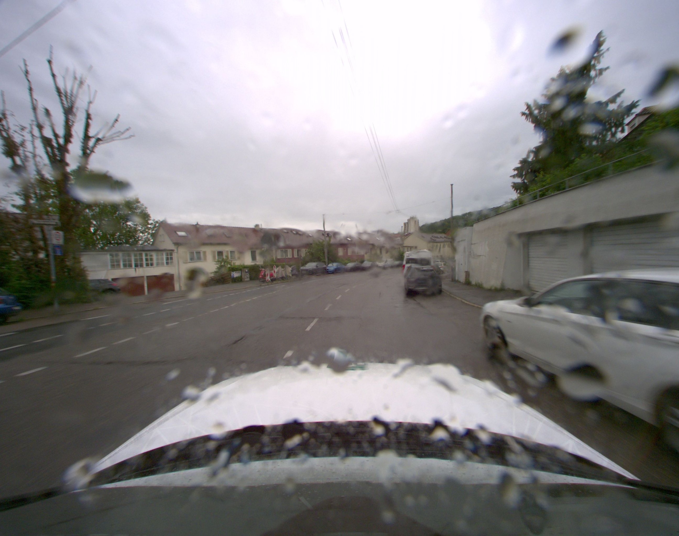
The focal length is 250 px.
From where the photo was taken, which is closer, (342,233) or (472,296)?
(472,296)

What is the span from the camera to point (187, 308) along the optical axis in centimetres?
963

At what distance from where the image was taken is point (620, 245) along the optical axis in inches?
284

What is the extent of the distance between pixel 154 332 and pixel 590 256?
1272cm

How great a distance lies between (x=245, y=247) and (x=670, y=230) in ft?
122

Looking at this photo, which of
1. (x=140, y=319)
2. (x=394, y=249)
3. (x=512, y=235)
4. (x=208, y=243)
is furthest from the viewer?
(x=394, y=249)

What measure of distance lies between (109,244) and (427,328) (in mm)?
42933

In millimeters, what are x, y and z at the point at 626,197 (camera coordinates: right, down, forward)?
(7094, -1715, 6387)

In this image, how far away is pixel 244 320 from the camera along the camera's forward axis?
24.4 ft

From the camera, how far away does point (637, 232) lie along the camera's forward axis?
265 inches

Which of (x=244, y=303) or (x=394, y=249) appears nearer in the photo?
(x=244, y=303)

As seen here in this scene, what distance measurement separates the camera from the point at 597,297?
8.79 ft

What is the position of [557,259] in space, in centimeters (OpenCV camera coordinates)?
(809, -27, 962)

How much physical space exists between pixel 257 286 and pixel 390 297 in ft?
35.7

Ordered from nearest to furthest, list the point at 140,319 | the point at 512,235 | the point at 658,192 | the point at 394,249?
the point at 658,192 < the point at 140,319 < the point at 512,235 < the point at 394,249

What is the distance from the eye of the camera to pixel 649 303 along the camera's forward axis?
230cm

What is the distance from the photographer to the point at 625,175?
21.2 ft

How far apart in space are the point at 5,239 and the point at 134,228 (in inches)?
1046

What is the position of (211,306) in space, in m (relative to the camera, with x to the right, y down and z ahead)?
(-5.24, 1.57, 10.00)

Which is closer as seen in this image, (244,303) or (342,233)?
(244,303)

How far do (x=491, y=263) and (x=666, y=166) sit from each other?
819cm

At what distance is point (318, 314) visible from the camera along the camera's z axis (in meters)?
8.15

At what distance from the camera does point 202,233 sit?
117 feet
